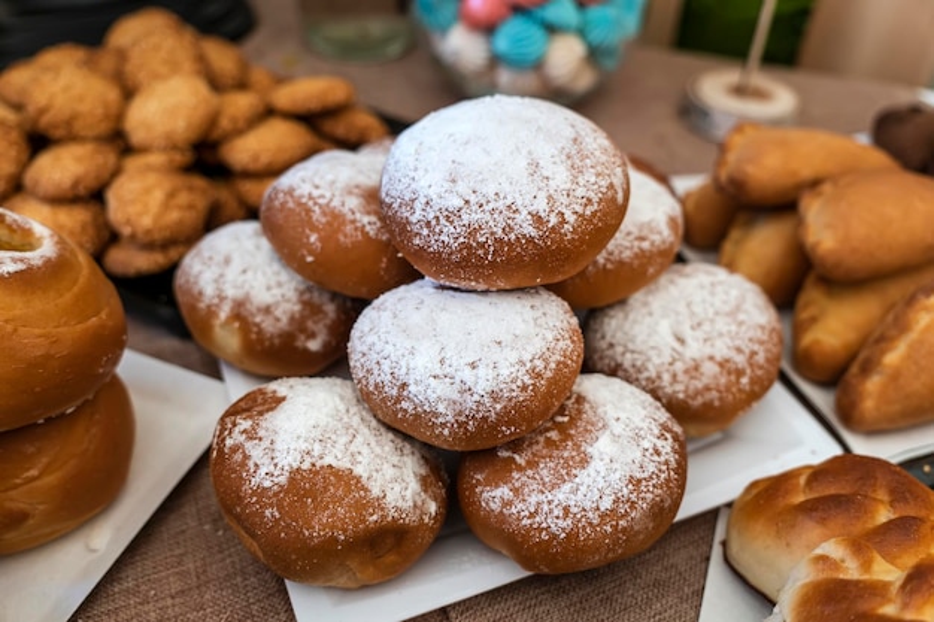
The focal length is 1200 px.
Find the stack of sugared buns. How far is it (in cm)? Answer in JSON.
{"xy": [475, 351], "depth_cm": 48.2}
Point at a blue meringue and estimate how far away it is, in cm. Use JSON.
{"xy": [519, 42], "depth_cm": 74.9}
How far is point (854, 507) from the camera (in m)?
0.489
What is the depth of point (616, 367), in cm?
55.4
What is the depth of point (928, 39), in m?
0.973
